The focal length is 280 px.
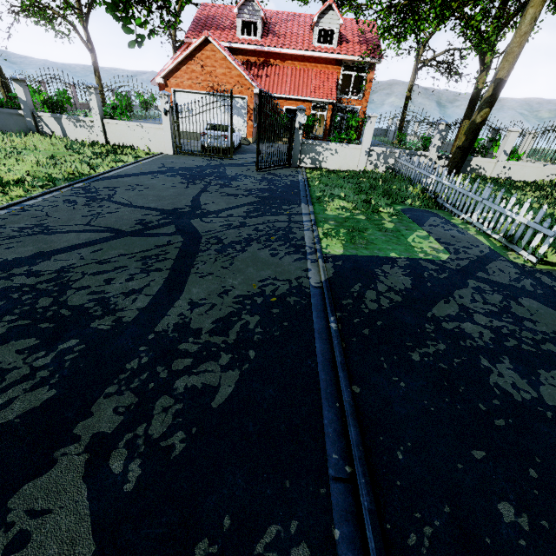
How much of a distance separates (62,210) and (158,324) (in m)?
4.99

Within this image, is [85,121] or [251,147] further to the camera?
[251,147]

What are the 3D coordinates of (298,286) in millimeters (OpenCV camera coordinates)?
(337, 136, 4590)

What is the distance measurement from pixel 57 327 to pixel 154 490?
2.34 metres

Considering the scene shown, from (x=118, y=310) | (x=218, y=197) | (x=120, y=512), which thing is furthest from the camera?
(x=218, y=197)

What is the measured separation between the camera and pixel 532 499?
84.2 inches

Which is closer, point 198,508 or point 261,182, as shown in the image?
point 198,508

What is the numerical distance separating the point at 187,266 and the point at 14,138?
12.1 m

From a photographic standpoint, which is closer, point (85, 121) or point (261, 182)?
point (261, 182)

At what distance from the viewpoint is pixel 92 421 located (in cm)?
241

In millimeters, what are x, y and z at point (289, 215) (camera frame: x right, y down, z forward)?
(320, -1720, 7594)

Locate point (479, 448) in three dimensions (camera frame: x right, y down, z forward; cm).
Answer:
(179, 151, 246)

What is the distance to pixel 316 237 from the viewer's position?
20.7ft

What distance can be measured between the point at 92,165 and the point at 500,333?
12.5 m

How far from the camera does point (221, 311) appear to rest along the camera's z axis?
12.6 ft

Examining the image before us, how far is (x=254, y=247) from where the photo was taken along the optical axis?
223 inches

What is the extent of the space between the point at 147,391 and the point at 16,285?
2871 millimetres

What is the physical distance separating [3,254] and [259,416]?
504 centimetres

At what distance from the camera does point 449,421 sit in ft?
8.75

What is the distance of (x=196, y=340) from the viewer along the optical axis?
3.33 metres

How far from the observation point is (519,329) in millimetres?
3889

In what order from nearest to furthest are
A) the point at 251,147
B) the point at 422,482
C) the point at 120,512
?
the point at 120,512 < the point at 422,482 < the point at 251,147

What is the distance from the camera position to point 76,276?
13.8 ft
